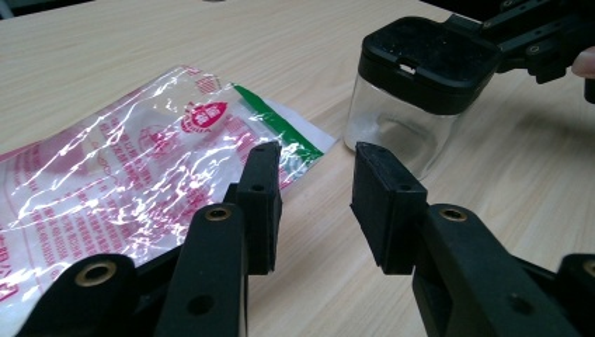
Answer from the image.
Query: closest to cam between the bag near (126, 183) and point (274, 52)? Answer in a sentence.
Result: The bag near (126, 183) is nearer the lens.
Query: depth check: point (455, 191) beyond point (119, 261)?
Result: yes
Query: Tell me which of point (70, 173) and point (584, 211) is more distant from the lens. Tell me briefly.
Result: point (584, 211)
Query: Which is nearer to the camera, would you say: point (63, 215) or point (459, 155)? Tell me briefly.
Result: Point (63, 215), I think.
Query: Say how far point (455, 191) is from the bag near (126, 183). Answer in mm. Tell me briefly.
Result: About 221 mm apart.
